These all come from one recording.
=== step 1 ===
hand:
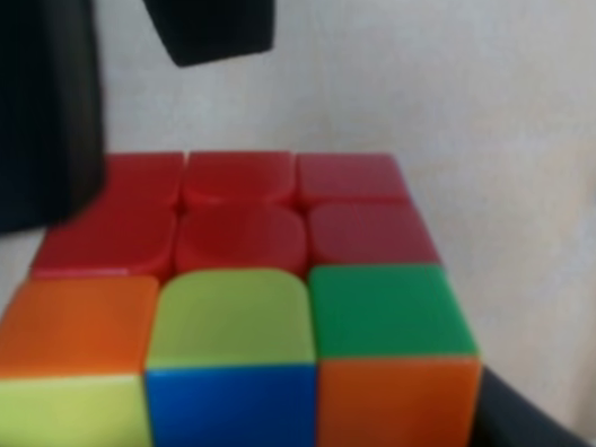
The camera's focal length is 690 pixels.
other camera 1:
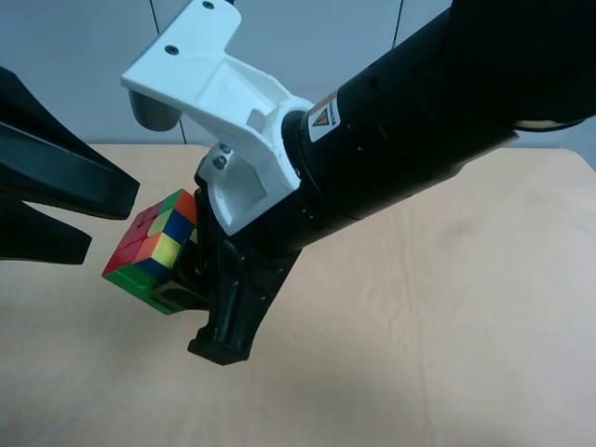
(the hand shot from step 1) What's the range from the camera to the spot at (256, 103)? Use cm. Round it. roughly 38 cm
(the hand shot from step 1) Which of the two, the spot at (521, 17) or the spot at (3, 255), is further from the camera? the spot at (521, 17)
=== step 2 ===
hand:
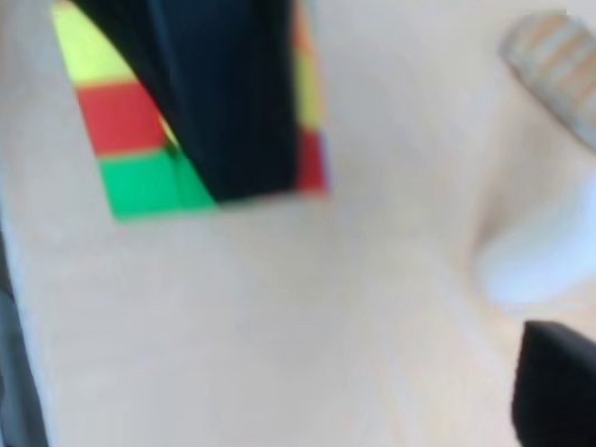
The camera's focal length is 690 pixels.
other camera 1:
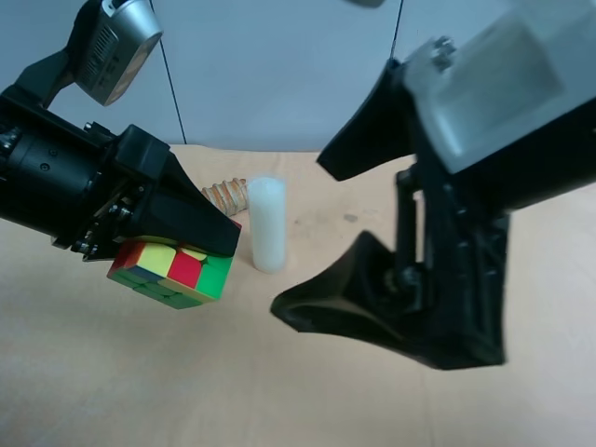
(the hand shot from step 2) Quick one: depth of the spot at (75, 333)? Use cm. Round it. roughly 41 cm
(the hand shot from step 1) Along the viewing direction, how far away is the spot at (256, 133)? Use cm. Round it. roughly 38 cm
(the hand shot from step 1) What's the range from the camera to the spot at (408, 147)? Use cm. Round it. roughly 38 cm
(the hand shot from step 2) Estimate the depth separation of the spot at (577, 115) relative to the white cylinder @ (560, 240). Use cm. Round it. roughly 9 cm
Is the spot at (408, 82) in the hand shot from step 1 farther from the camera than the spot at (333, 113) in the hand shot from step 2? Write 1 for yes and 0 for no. 0
